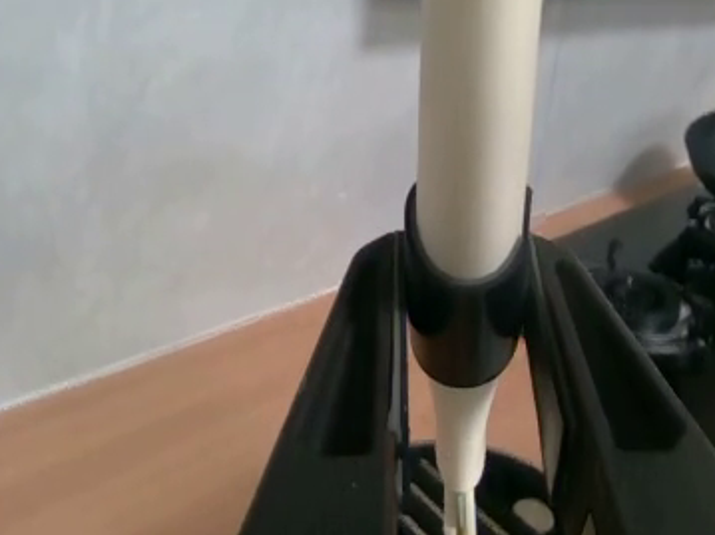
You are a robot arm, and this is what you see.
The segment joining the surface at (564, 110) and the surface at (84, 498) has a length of 79.2 centimeters.
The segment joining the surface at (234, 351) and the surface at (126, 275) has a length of 13.1 centimeters.
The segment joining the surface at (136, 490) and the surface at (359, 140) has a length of 41.4 centimeters.
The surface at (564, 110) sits 94.2 centimeters from the camera.
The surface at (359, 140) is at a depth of 71.7 centimeters.
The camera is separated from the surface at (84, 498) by 50.2 centimeters.
